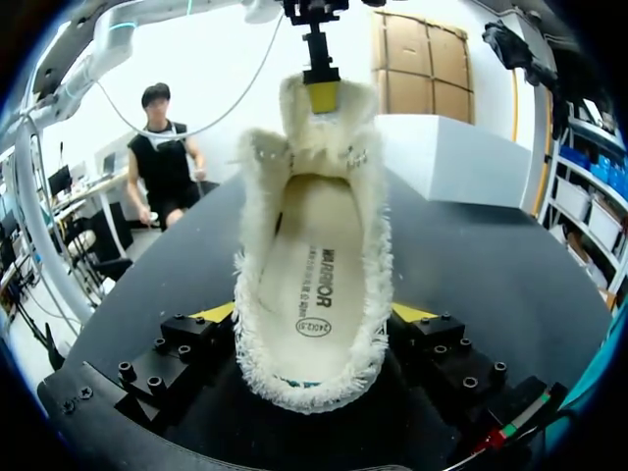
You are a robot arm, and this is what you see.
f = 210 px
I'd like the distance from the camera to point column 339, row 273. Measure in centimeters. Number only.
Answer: 12.5
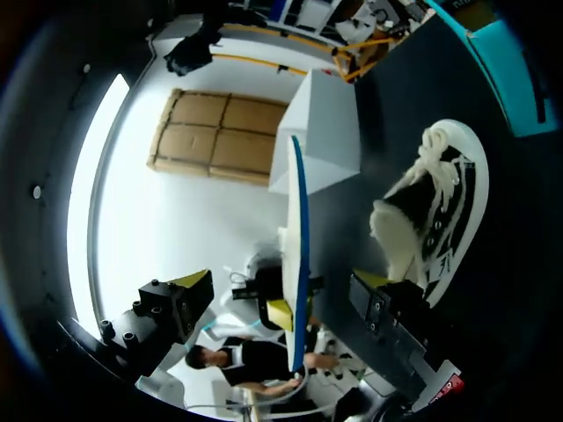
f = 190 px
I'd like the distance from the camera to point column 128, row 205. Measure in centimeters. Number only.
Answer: 126.8
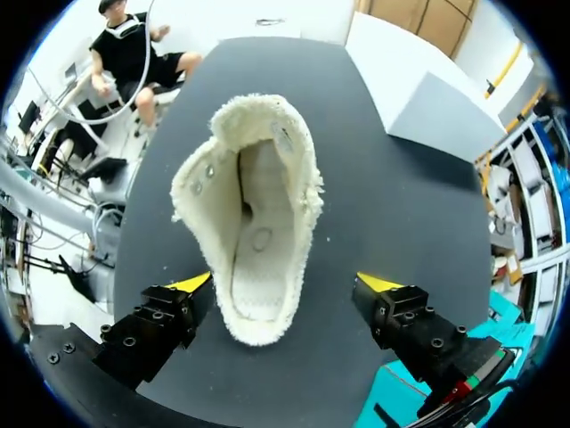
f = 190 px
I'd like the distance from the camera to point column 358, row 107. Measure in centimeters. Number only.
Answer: 28.1
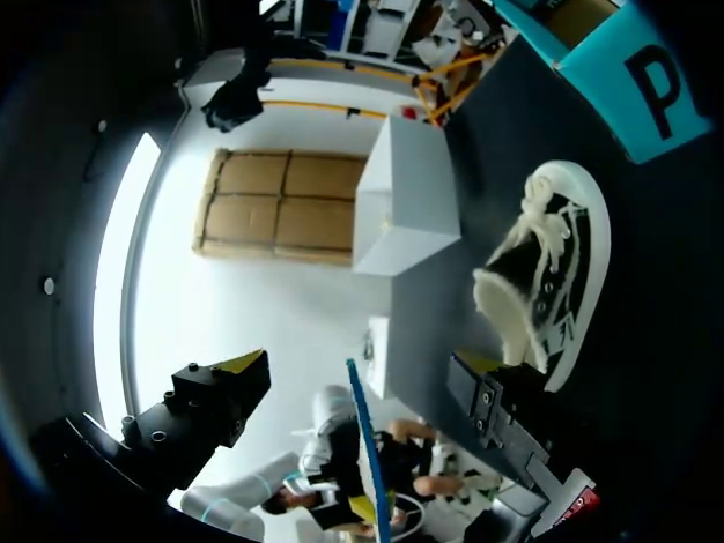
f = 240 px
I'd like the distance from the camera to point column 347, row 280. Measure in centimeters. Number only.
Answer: 159.8
